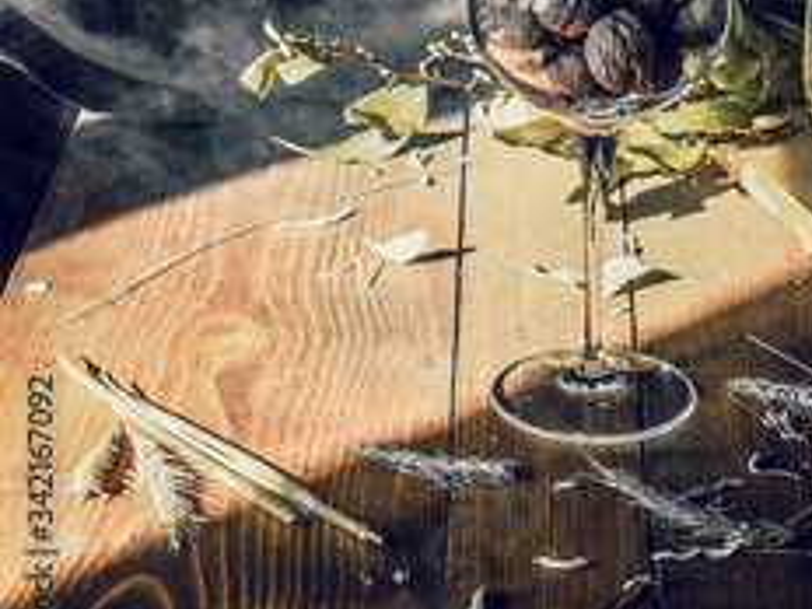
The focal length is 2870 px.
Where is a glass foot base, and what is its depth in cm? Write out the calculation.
Pixel: (593, 397)
Edge pixels: (491, 393), (694, 400)
Size in the image = sqrt((694 - 491)^2 + (400 - 393)^2) = 203 px
Physical size ≈ 6.9 cm
Depth = focal length * physical size / size in the image = 2870 * 6.9 / 203 = 97.6 cm
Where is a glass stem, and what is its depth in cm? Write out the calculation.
Pixel: (593, 229)
Edge pixels: (593, 358), (596, 134)
Size in the image = sqrt((596 - 593)^2 + (358 - 134)^2) = 224 px
Physical size ≈ 7.7 cm
Depth = focal length * physical size / size in the image = 2870 * 7.7 / 224 = 98.7 cm
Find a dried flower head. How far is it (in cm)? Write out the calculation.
Pixel: (166, 491)
Edge pixels: (134, 428), (190, 540)
Size in the image = sqrt((190 - 134)^2 + (540 - 428)^2) = 125 px
Physical size ≈ 4.0 cm
Depth = focal length * physical size / size in the image = 2870 * 4.0 / 125 = 91.8 cm
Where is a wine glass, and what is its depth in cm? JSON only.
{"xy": [596, 40], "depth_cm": 93.0}
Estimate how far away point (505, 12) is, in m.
0.94
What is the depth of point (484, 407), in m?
0.97
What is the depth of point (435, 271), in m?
1.06
